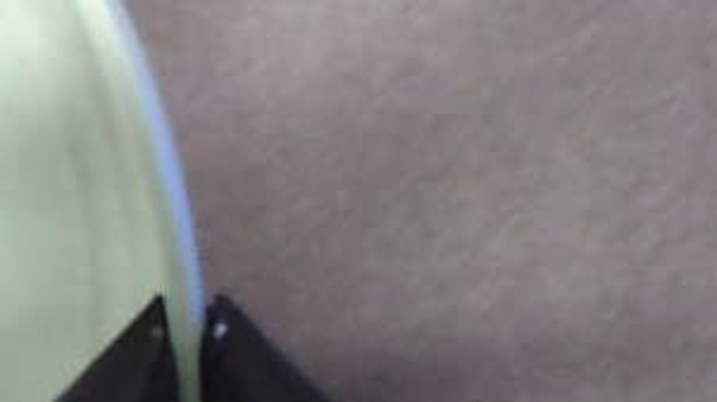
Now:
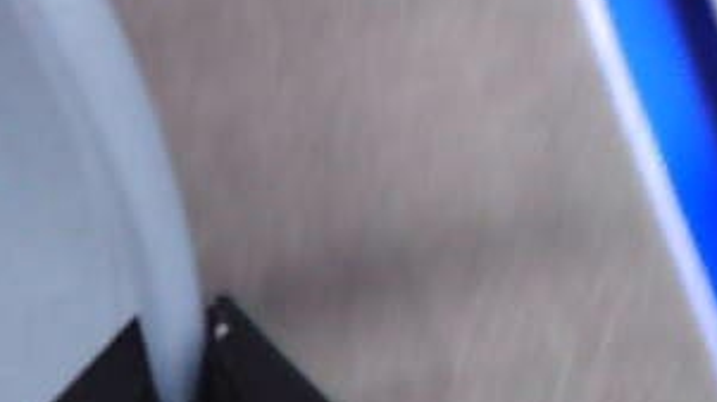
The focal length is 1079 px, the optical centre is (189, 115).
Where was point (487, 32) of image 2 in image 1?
out of view
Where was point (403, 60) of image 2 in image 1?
out of view
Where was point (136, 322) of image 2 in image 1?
on the gripper
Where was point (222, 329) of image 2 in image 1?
on the gripper
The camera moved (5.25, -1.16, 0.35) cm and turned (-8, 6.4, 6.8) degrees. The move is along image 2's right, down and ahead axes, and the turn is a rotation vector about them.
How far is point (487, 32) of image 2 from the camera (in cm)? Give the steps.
Same point in image 1: out of view, so can't triangulate
Estimated depth ≈ 28.4 cm
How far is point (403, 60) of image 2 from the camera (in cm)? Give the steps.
Same point in image 1: out of view, so can't triangulate
Estimated depth ≈ 29.3 cm
